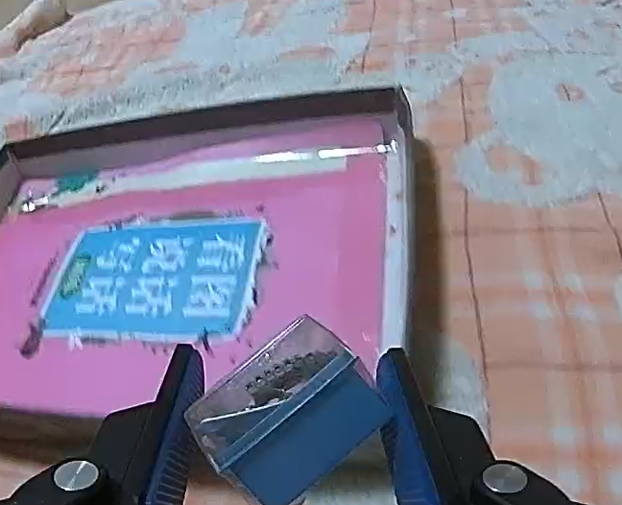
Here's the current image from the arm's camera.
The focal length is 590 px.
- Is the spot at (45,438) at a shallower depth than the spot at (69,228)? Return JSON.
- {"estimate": true}
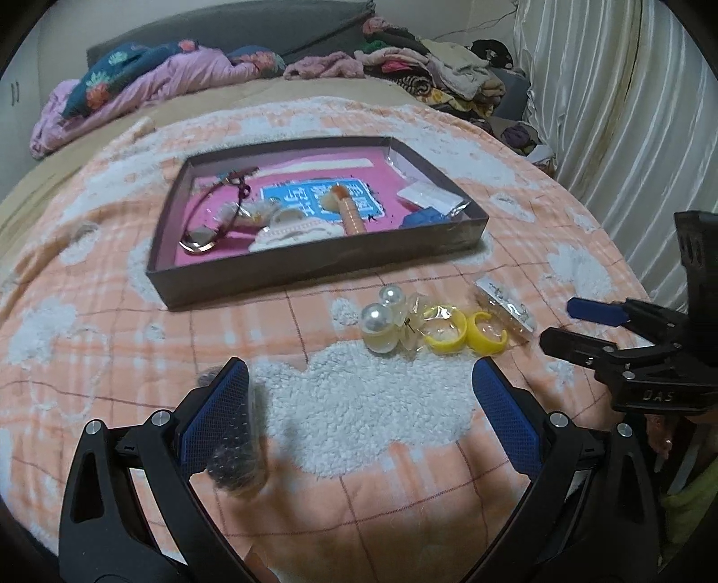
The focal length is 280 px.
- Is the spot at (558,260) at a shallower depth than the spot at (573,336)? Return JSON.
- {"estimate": false}
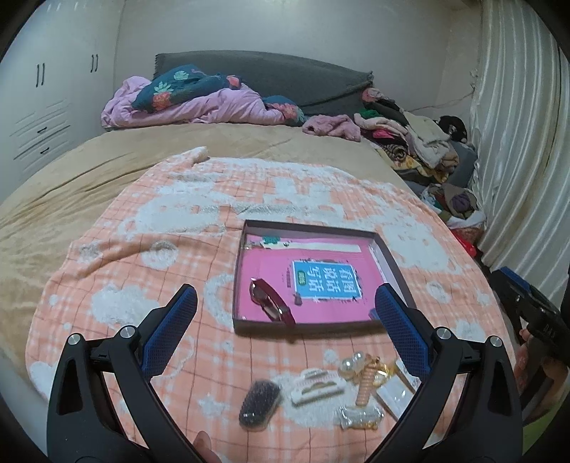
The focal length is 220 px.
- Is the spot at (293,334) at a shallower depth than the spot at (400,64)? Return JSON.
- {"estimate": true}
